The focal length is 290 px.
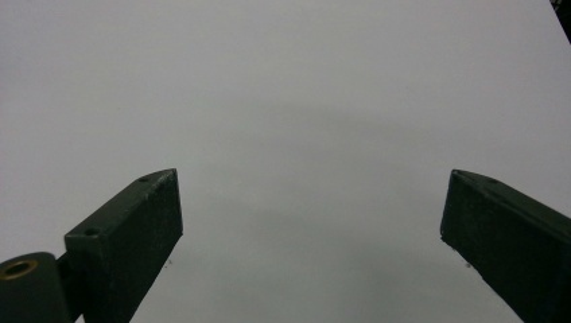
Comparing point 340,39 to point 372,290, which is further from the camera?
point 340,39

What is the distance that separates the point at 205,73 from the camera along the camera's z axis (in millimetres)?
188

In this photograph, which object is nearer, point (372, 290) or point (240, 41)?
point (372, 290)

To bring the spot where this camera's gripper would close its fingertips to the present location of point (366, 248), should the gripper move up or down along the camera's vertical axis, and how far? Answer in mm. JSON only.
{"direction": "down", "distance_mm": 31}

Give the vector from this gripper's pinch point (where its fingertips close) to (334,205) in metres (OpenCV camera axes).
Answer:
(0.015, 0.014, 0.026)

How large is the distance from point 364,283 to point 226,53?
0.16 metres

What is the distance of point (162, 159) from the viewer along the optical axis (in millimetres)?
152

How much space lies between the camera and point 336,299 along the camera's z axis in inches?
4.57

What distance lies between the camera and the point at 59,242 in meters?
0.13

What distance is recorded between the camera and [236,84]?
18.3 centimetres

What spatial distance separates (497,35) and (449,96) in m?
0.08

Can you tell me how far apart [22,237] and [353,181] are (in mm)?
154

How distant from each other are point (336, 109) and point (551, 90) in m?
0.14

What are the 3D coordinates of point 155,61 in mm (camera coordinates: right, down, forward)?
(-87, -67, 195)

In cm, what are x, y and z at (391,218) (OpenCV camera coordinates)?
(4.9, 2.7, 13.5)

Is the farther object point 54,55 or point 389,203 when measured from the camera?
point 54,55

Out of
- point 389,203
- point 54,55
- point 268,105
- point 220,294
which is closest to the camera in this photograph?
point 220,294

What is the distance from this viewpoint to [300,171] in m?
0.15

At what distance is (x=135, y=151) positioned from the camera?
6.09 inches

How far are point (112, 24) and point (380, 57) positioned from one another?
0.20 meters

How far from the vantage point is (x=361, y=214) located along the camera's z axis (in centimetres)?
13.6

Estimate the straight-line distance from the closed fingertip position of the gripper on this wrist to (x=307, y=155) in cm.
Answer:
4.2

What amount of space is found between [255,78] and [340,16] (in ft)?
0.31

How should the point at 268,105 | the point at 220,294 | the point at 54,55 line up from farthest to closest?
the point at 54,55
the point at 268,105
the point at 220,294

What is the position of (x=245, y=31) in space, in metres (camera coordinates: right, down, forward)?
(-0.029, -0.095, 0.213)

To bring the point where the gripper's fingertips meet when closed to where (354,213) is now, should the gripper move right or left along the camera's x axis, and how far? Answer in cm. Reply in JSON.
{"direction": "right", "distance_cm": 2.4}

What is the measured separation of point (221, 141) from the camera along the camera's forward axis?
0.16m
